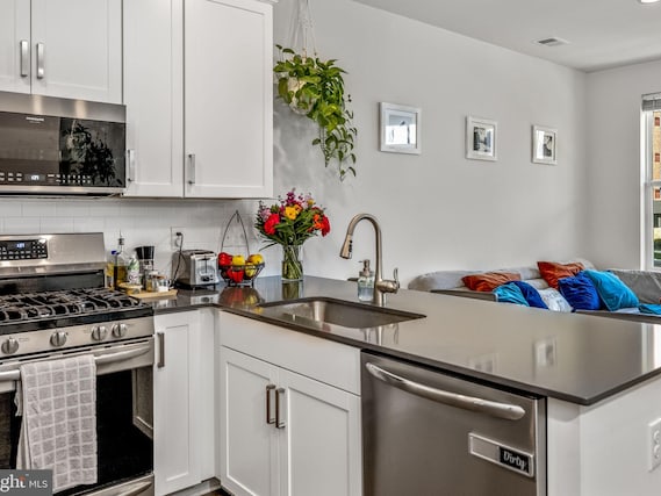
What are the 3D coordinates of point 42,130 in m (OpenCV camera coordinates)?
(-1.17, -0.48, 2.34)

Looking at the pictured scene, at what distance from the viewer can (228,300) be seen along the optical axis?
2.57 metres

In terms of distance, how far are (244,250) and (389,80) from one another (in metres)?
1.63

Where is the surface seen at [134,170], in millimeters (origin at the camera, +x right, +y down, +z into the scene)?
(-887, -352, 2604)

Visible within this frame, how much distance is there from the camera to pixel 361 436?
5.76ft

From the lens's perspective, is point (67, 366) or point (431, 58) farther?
point (431, 58)

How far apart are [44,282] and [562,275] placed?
4.07 meters

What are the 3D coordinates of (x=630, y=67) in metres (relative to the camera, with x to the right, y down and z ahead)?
(2.93, -1.76, 5.51)

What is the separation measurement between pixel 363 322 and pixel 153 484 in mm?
1095

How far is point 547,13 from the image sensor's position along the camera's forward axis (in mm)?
4050

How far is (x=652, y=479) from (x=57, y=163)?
238cm

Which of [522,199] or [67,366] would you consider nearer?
[67,366]

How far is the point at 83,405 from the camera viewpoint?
212 centimetres

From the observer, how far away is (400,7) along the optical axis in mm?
3910

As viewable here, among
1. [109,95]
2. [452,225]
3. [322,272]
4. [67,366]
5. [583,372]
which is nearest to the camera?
[583,372]

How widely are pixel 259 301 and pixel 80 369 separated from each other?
76 centimetres

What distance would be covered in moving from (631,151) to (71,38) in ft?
16.8

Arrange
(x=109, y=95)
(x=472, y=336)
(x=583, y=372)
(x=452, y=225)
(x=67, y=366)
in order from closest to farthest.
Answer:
(x=583, y=372)
(x=472, y=336)
(x=67, y=366)
(x=109, y=95)
(x=452, y=225)

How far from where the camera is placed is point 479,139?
468 centimetres

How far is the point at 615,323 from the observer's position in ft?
6.33

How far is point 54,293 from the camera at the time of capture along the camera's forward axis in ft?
8.32

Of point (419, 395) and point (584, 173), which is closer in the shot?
point (419, 395)

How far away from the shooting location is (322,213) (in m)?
3.25
